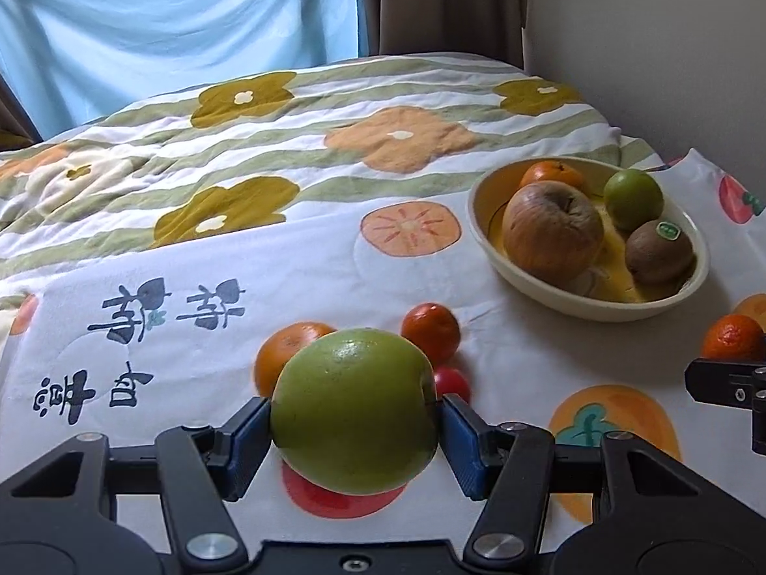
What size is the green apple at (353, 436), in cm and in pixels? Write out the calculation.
Actual size ≈ 4.9 cm
Edge pixels: (352, 329), (355, 496)
Size in pixels = √((355 − 352)² + (496 − 329)²) = 167 px
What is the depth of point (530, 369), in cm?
28.7
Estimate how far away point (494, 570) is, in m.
0.057
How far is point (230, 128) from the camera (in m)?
1.027
